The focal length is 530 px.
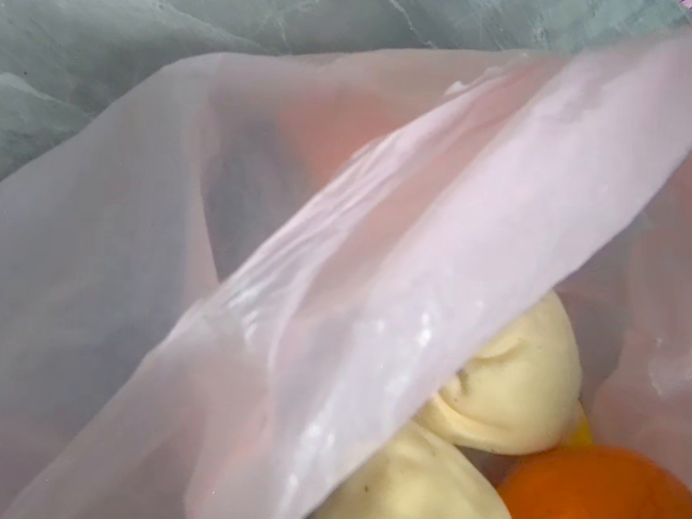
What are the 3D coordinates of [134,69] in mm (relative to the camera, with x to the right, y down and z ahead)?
(-80, -67, 185)

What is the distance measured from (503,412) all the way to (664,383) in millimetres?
107

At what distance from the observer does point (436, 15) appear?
1.062 feet

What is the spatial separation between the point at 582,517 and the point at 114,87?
0.666 feet

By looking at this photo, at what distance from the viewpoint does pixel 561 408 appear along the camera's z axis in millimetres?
201

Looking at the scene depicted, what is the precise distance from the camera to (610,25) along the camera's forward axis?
474 mm

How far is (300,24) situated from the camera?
24.8 centimetres

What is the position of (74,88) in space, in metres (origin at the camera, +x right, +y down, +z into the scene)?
(-0.095, -0.056, 0.167)

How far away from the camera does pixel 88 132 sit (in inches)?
6.57

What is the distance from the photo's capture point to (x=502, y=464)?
0.651 feet

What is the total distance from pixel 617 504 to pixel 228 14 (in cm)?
21.5

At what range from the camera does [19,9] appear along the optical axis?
0.526 ft

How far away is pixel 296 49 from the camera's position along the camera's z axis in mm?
241

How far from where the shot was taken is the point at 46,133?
0.158 m

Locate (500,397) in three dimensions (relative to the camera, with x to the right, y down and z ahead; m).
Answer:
(0.047, 0.041, 0.189)
